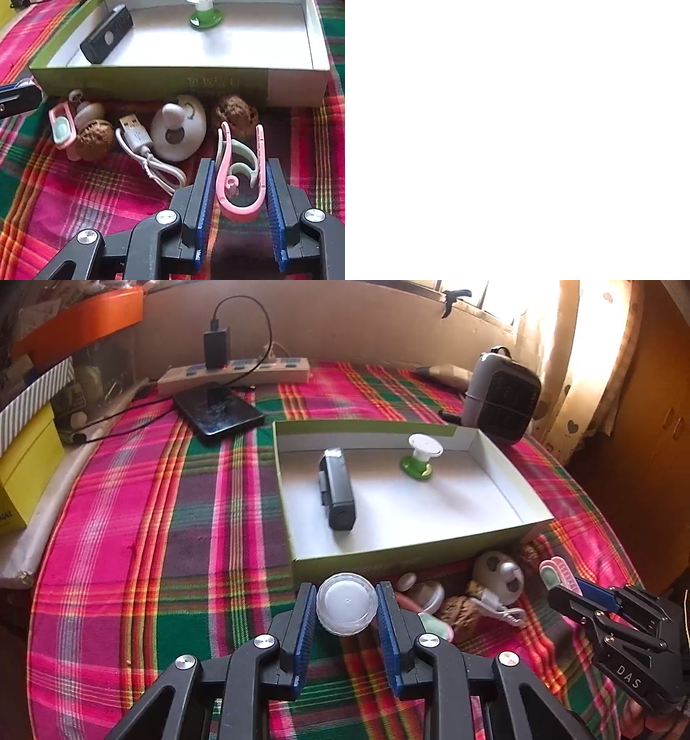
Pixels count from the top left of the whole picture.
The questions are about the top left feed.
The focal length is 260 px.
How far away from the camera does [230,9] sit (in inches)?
9.47

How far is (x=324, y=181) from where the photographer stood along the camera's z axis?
128 millimetres

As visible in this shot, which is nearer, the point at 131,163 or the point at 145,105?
the point at 131,163

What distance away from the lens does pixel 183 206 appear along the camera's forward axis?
0.10 metres

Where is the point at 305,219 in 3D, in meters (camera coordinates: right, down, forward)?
(0.040, 0.027, 0.073)

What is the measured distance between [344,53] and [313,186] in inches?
4.95

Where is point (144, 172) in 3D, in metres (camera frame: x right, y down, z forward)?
(-0.018, 0.020, 0.165)

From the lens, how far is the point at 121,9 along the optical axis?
0.797ft

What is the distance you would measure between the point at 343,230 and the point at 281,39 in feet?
0.60

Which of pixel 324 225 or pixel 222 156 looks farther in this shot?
pixel 222 156

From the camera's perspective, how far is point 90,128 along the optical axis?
164 millimetres

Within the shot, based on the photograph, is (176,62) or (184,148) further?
(176,62)

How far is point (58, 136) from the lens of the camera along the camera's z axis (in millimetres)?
170

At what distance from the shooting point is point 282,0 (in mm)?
226

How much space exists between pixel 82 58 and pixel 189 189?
209mm

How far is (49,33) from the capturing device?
1.068ft

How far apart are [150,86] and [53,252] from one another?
5.24 inches

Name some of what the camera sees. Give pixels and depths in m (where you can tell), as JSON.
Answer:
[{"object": "pink clip", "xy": [238, 177]}, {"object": "green box", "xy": [170, 81], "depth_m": 0.171}]
